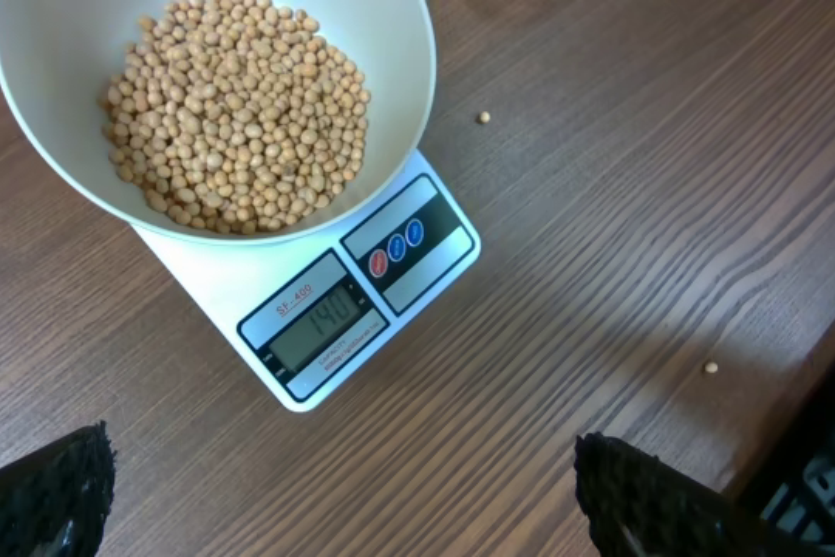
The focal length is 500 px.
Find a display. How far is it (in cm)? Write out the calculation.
Position in the image: (333, 314)
Edge pixels: (280, 359), (350, 299)
Apparent size = √((350 - 280)² + (359 - 299)²) = 92 px
True size ≈ 5.0 cm
Depth = focal length · true size / apparent size = 500 · 5.0 / 92 = 27.2 cm
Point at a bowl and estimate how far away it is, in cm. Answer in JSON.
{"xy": [57, 39], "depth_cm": 20.6}
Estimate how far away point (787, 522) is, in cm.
32.5
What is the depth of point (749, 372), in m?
0.36
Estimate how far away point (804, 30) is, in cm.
41.2
